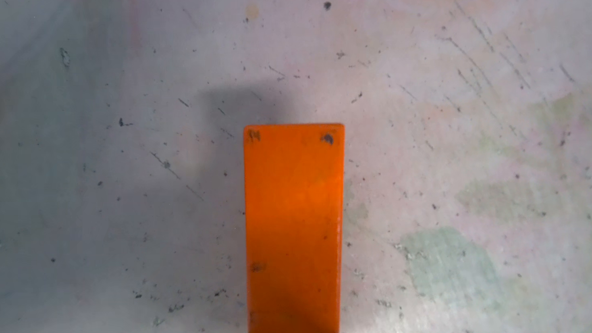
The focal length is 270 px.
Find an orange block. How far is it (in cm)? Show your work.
Location: (295, 155)
Edges: (247, 269), (340, 269)
Apparent size = 340 - 247 = 93 px
Real size: about 2.6 cm
Depth = focal length * real size / apparent size = 270 * 2.6 / 93 = 7.5 cm
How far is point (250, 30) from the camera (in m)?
0.114
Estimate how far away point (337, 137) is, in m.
0.076
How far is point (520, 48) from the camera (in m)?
0.114
